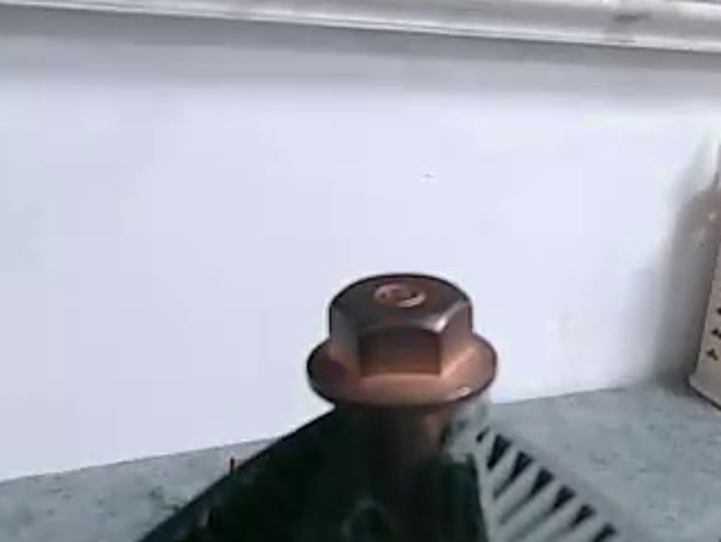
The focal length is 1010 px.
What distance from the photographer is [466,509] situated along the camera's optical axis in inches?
4.17

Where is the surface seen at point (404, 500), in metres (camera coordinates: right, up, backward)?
(0.005, -0.026, -0.115)

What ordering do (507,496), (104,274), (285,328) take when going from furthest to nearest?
(285,328)
(104,274)
(507,496)

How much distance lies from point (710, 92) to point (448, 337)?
0.593 meters

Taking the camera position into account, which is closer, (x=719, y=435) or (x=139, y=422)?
(x=139, y=422)

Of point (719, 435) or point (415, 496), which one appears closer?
point (415, 496)

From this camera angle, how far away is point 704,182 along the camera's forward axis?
673mm

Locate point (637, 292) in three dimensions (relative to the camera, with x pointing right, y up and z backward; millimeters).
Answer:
(190, -15, -681)

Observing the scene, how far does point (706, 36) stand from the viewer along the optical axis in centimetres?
60.0

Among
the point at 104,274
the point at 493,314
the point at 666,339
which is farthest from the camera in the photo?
the point at 666,339

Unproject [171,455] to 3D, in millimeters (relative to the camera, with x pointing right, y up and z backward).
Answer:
(-104, -102, -570)

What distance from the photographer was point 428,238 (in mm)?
594

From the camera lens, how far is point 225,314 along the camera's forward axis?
0.555m

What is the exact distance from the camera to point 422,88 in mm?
557

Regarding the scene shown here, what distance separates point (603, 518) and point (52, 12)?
0.425m

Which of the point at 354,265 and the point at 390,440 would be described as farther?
the point at 354,265

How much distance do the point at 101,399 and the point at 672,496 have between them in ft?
1.057

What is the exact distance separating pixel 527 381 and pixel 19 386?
0.317 m

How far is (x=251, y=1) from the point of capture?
0.479 meters

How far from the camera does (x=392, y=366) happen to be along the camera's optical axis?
111mm

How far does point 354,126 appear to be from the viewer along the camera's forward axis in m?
0.549

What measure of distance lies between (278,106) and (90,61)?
3.75 inches

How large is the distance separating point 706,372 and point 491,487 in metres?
0.633
